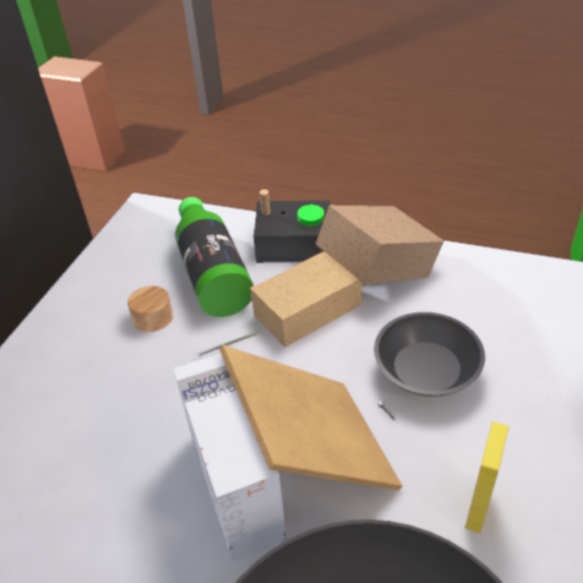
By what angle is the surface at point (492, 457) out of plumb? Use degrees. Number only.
90
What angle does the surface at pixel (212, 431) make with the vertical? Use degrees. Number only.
90
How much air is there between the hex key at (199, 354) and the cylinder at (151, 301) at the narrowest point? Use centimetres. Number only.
5.3
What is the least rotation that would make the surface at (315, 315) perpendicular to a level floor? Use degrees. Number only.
0
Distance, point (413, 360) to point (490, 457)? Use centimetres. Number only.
18.6
